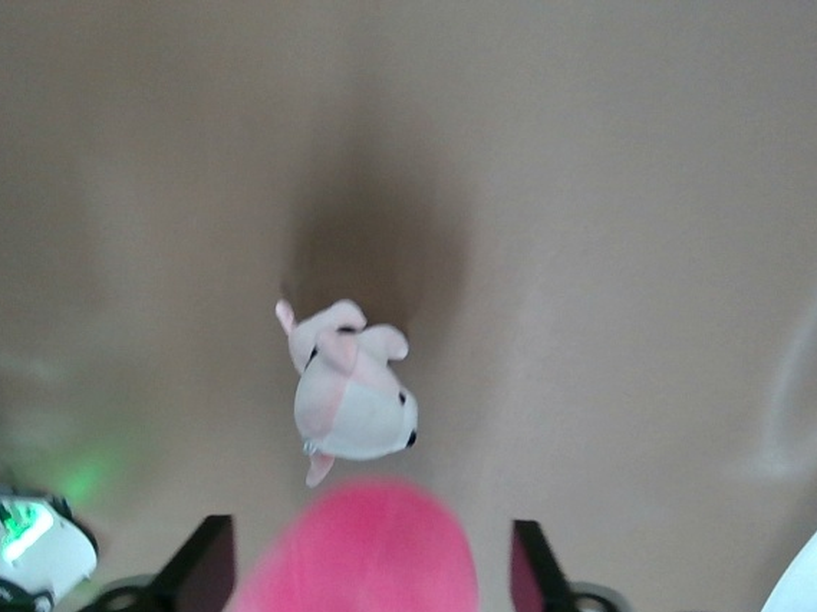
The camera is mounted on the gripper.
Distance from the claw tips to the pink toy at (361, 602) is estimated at 8 centimetres.
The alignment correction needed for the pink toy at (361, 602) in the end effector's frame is 1 centimetre left and 5 centimetres down.
